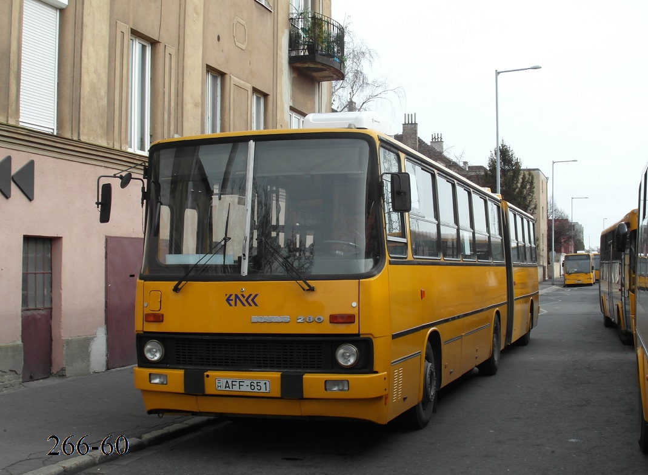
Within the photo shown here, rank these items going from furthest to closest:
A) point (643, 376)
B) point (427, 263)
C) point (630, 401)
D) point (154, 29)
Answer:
1. point (154, 29)
2. point (630, 401)
3. point (427, 263)
4. point (643, 376)

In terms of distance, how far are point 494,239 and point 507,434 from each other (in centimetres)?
560

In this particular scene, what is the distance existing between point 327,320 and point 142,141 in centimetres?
856

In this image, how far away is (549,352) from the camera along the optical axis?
15898 millimetres

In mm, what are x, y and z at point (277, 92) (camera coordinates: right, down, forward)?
(-1161, -3650, 19250)

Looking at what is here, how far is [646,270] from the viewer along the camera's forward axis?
21.5 feet

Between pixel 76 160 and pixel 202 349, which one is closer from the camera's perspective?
pixel 202 349

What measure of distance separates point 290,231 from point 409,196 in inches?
43.3

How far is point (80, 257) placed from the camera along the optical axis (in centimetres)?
1188

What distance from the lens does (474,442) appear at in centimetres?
762

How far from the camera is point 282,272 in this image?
664cm

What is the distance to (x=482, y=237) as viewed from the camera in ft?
39.4

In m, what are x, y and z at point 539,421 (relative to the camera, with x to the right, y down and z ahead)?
(2.45, 2.09, 8.70)

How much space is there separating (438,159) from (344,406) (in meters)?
57.2

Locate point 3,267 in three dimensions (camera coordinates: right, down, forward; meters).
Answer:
(-4.37, 0.41, 10.42)

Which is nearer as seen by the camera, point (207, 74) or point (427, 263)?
point (427, 263)

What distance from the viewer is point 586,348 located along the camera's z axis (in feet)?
54.4

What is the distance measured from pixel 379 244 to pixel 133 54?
8.69 meters

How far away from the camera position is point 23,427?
26.3 feet

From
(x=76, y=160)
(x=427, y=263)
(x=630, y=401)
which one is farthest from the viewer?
(x=76, y=160)

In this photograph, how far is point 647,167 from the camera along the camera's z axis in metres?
7.62

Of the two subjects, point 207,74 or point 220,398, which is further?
point 207,74

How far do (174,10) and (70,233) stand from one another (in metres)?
5.28
